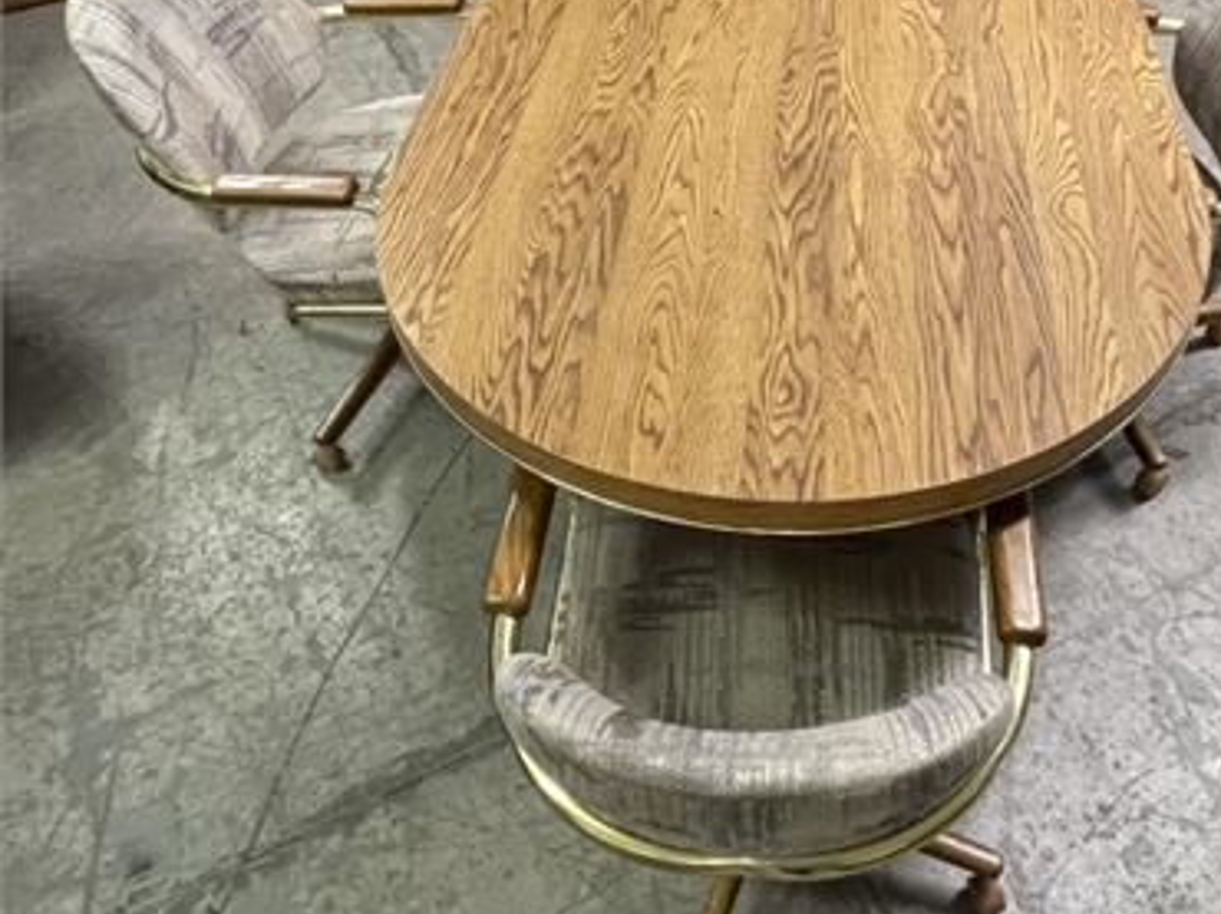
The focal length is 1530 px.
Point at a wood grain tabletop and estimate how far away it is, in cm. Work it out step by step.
Location: (796, 179)
Endpoints: (381, 245), (1173, 120)
Span in pixels = √((1173 - 381)² + (245 - 120)²) = 802 px
Physical span ≈ 95.5 cm
Distance from the camera = focal length · physical span / span in pixels = 1530 · 95.5 / 802 = 182.2 cm
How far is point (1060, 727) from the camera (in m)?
2.16
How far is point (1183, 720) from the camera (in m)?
2.16
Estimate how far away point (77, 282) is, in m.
2.85
